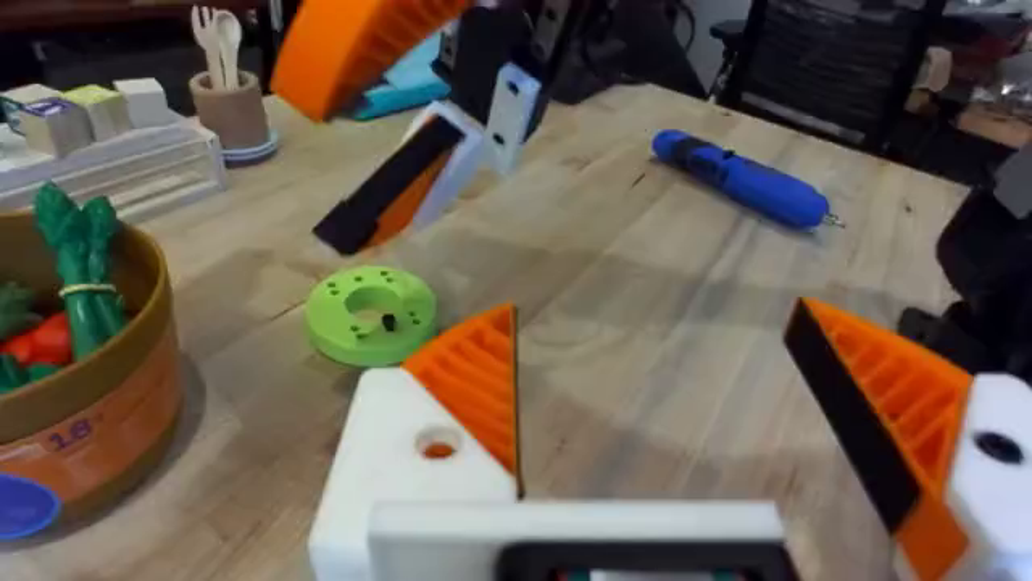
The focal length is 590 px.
Give me the range from the camera to the white holder.
45.9 cm
Find the depth of the blue screwdriver.
61.5 cm
length the blue screwdriver please
21.4 cm
How far do you reckon the blue screwdriver at pixel (742, 175) is from the white holder at pixel (121, 175)?
57.0 cm
